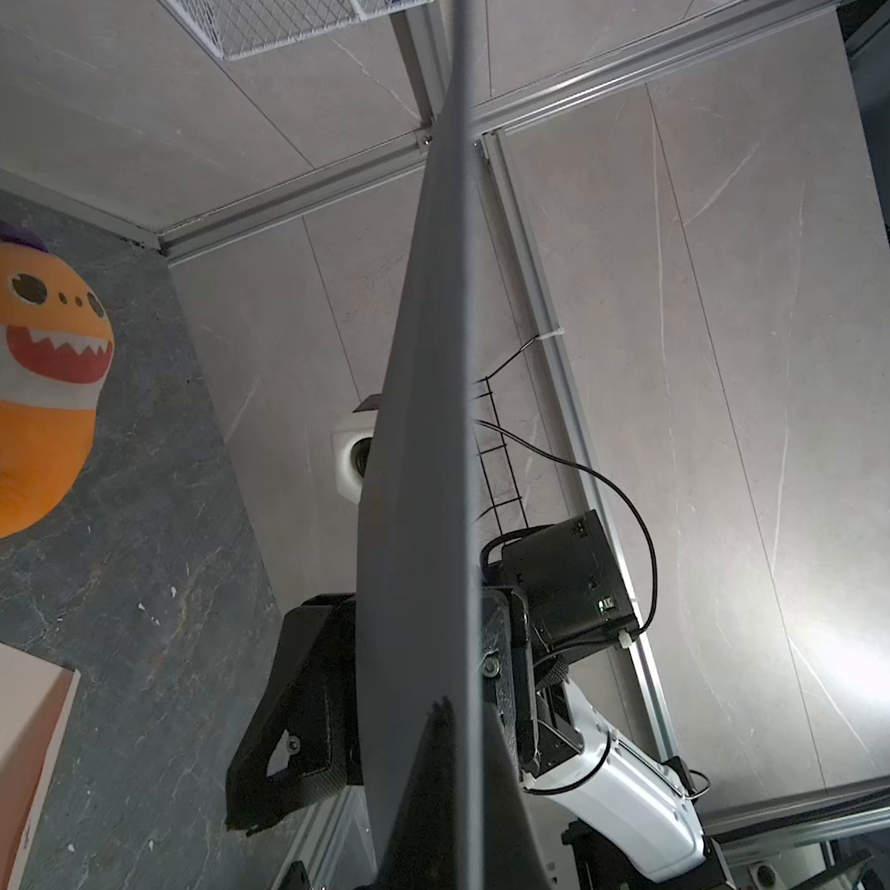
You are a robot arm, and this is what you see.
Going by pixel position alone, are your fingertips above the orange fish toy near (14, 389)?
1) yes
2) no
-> 2) no
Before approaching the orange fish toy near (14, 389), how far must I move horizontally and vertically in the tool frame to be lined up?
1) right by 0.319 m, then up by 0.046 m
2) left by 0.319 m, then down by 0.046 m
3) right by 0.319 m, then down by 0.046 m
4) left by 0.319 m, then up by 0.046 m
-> 2) left by 0.319 m, then down by 0.046 m
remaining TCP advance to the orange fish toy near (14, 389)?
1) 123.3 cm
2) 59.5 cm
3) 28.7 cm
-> 3) 28.7 cm
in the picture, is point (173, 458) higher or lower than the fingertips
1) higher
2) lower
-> 1) higher
